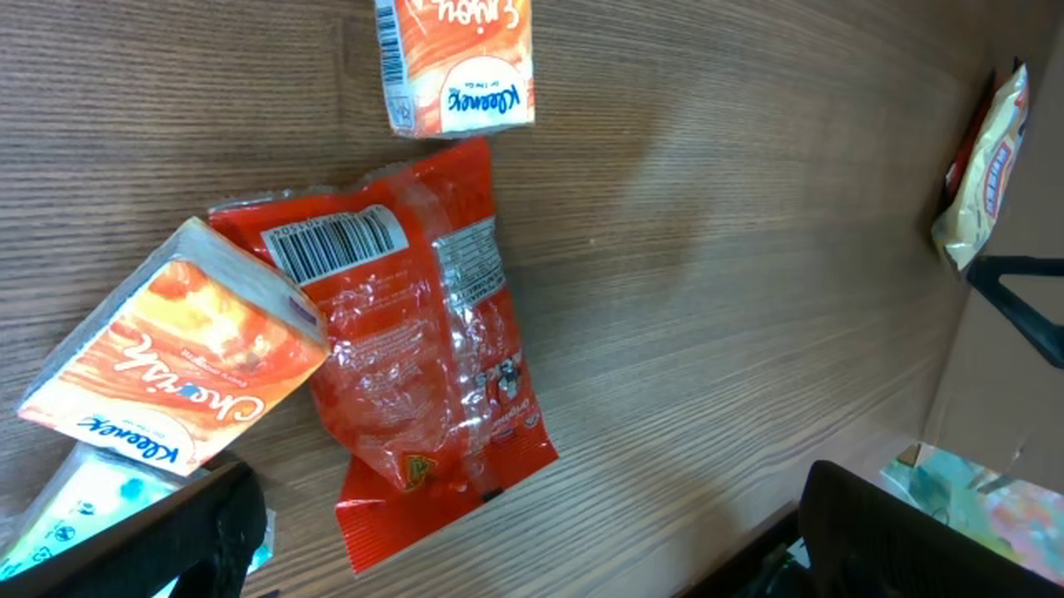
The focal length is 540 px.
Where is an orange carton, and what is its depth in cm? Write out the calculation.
Position in the image: (197, 346)
Edges: (98, 446), (273, 271)
Size in pixels = sqrt((273 - 98)**2 + (446 - 271)**2) = 247 px
Real size ~ 7.2 cm
Depth = focal length * real size / size in pixels = 540 * 7.2 / 247 = 15.7 cm
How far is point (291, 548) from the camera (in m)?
0.238
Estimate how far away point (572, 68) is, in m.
0.257
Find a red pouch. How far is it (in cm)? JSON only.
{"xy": [386, 248], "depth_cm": 19.0}
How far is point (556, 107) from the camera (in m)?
0.258
